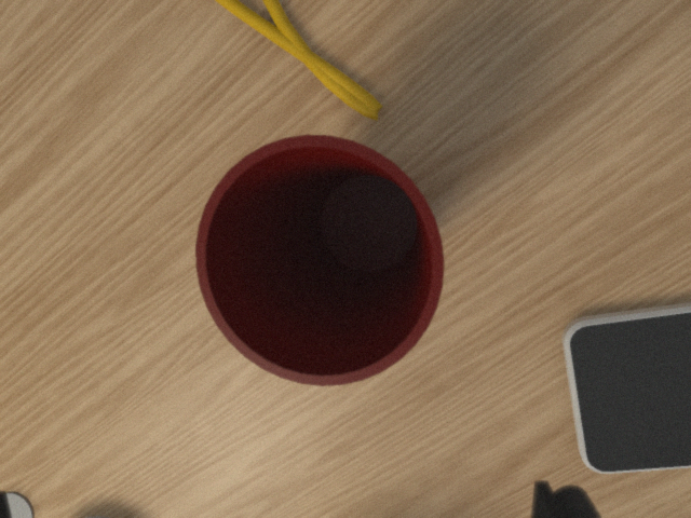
Range to the coin at (19, 505)? A rough figure will do. Don't use digits.
=> twelve inches
Range to the cup at (320, 260)? A rough figure will do. Don't use digits.
=> nine inches
Range to the spot at (387, 495)? A rough figure will do. Don't use digits.
=> ten inches
